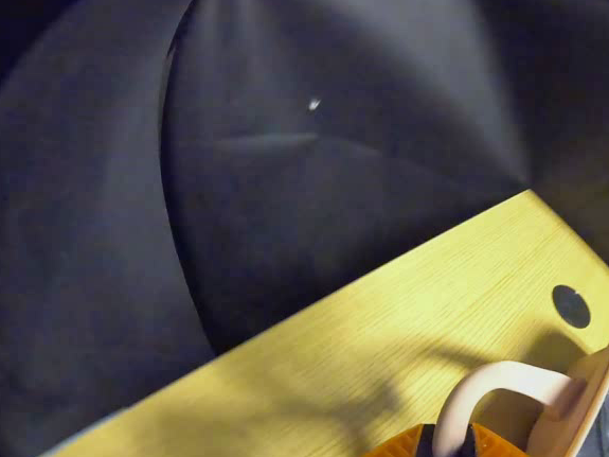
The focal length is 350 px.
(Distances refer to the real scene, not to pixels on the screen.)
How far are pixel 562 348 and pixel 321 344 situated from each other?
21.4 cm

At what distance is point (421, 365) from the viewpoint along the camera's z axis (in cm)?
20.3

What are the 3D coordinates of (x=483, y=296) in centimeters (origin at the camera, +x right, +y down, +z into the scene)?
(15.0, 6.5, 25.2)

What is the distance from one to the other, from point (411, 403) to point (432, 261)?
0.141 m

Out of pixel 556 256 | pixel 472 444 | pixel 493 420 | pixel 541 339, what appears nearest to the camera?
pixel 472 444

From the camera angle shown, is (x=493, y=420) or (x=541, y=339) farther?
(x=541, y=339)

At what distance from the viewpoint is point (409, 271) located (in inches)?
10.41

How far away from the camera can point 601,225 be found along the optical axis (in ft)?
0.922

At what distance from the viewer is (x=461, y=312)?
0.238 meters

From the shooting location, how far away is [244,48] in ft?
1.021

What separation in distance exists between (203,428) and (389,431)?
4.55 inches

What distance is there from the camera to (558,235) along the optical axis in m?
0.318

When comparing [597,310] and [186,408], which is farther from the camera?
[597,310]

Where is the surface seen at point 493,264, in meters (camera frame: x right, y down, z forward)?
(0.175, 0.037, 0.278)

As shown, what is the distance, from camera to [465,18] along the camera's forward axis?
254 millimetres

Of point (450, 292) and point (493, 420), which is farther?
point (450, 292)

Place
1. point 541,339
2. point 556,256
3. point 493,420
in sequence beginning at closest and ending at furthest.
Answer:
1. point 493,420
2. point 541,339
3. point 556,256

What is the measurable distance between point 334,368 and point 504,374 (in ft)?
0.355

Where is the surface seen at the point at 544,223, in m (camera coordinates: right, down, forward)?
(0.282, -0.015, 0.330)

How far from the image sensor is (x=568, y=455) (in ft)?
0.296

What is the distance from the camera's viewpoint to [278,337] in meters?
0.212

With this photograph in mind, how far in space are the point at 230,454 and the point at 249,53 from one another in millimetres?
377

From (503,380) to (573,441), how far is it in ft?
0.191
